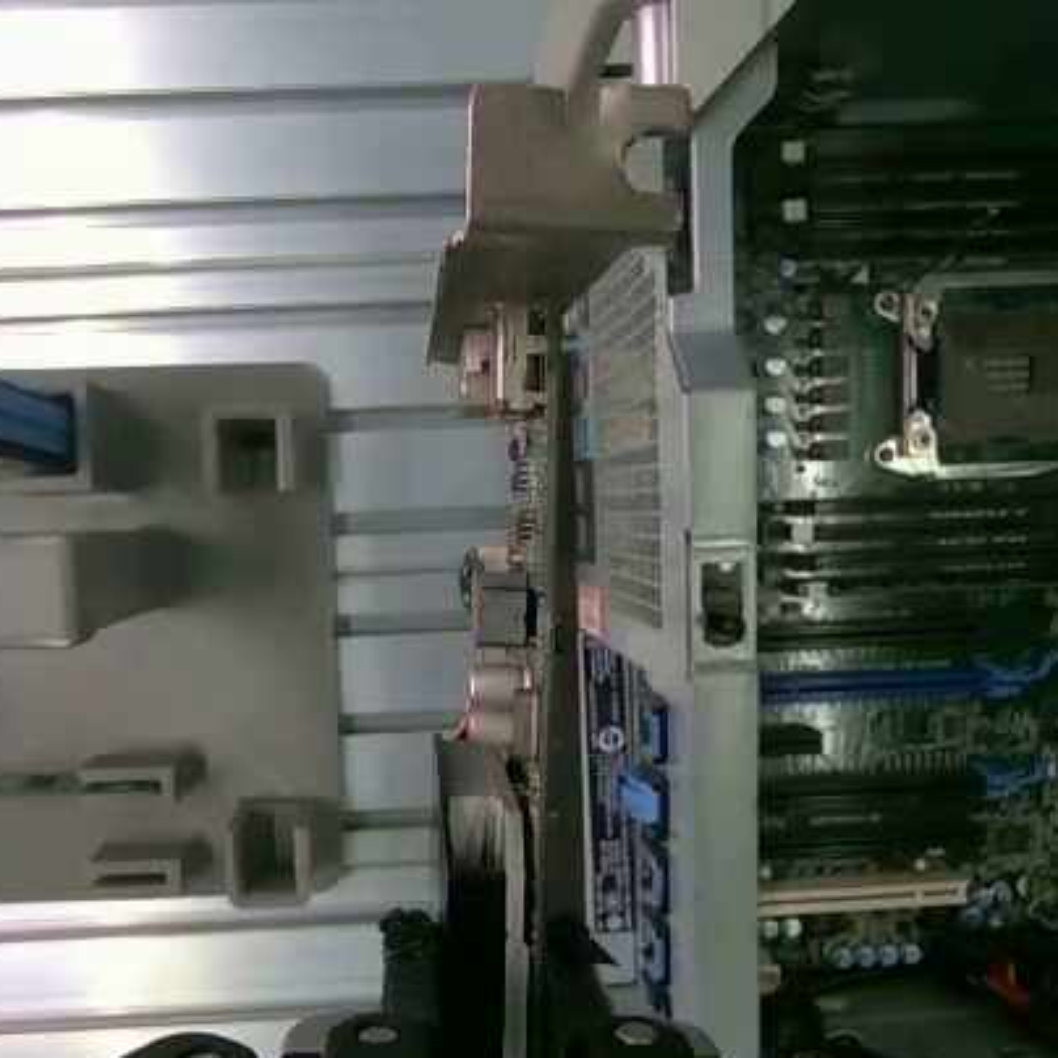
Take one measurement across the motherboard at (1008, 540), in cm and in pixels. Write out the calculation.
Actual span ~ 30.7 cm
Edges: (1008, 127), (1008, 928)
Apparent span = 928 - 127 = 801 px
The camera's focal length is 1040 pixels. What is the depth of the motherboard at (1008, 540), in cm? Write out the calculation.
Depth = focal length * actual span / apparent span = 1040 * 30.7 / 801 = 39.9 cm
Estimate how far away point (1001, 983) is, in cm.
38.1
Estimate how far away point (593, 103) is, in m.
0.11
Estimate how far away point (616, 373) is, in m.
0.31
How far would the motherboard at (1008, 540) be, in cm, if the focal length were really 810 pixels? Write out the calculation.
Depth = focal length * actual span / apparent span = 810 * 30.7 / 801 = 31.0 cm
